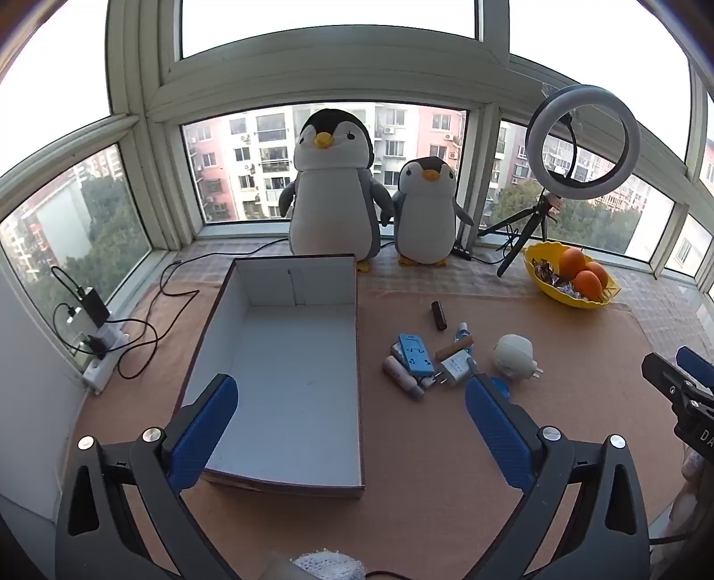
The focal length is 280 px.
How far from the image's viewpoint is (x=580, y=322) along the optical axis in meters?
0.421

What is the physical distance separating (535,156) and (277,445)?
581 millimetres

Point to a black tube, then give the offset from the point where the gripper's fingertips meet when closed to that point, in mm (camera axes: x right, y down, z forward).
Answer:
[439,314], offset (142, -5, 299)

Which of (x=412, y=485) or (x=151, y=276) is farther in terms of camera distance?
(x=151, y=276)

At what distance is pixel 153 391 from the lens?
0.326 meters

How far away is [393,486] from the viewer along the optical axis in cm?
25.4

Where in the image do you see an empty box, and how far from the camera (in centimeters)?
(285, 370), 37.0 centimeters

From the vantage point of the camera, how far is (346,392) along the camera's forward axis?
0.347m

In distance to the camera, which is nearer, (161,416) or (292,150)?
(161,416)

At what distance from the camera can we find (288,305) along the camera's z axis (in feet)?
1.516

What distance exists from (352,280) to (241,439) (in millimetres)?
285

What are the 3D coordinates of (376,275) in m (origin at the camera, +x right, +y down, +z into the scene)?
(0.047, -0.041, 0.527)

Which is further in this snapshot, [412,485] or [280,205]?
[280,205]

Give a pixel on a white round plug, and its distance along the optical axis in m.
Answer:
(515, 357), 0.324 m

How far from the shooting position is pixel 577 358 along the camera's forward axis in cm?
35.9

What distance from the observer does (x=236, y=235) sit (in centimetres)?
62.9

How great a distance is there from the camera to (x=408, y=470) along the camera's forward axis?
0.268 m

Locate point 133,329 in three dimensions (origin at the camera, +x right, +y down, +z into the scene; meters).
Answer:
(-0.430, 0.066, 0.413)

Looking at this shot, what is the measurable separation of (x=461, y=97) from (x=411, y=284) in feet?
1.229

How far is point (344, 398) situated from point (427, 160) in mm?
413

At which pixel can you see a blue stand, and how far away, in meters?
(414,354), 0.370 meters
